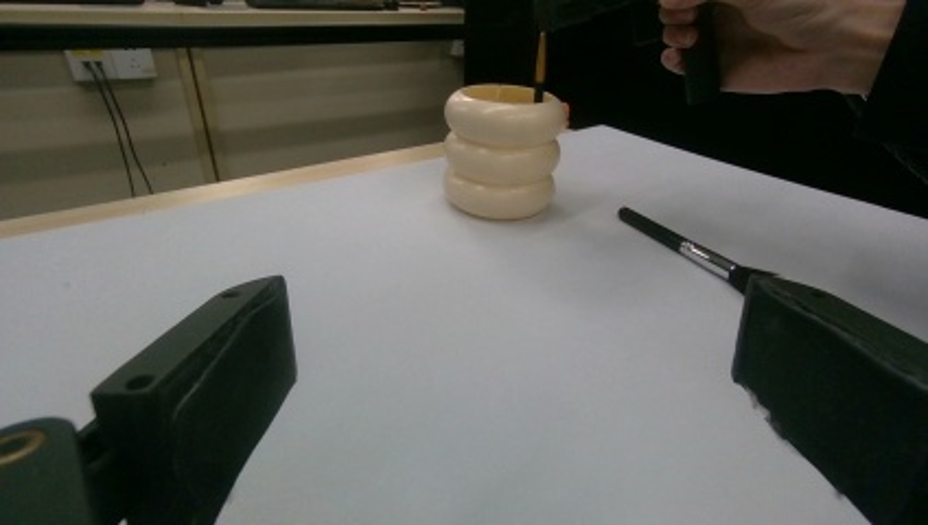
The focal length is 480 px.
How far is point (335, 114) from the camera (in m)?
1.642
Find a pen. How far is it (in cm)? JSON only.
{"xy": [710, 261], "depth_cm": 35.8}
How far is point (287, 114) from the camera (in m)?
1.543
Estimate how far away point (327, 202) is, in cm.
43.2
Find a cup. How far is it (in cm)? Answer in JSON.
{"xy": [500, 143], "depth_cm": 37.8}
